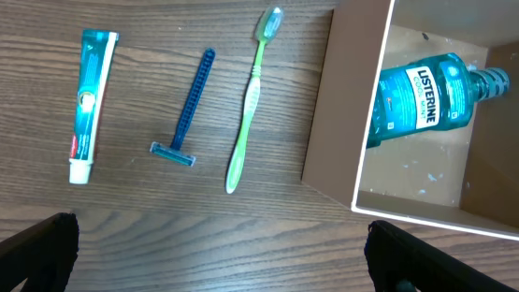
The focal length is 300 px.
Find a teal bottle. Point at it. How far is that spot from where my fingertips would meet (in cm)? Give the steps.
Where the fingertips would meet: at (217, 231), depth ≈ 9.5 cm
Teal bottle: at (428, 94), depth ≈ 28.3 cm
Forward = object depth − fingertip depth = 28.3 − 9.5 = 18.8 cm
Right of the fingertips ≈ 19.6 cm
Down from the fingertips ≈ -6.2 cm
Straight-line distance = √(forward² + right² + down²) = √(18.8² + 19.6² + (-6.2)²) = 27.9 cm
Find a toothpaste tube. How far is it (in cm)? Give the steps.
Position in the image: (100, 40)
Opposite edges: (84, 184), (101, 31)
Span in the image = √((101 − 84)² + (184 − 31)²) = 154 px
True span ≈ 14.4 cm
Distance = focal length × true span ÷ span in the image = 300 × 14.4 ÷ 154 = 28.1 cm
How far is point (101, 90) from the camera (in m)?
0.281
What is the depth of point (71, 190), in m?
0.292
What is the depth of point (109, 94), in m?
0.295
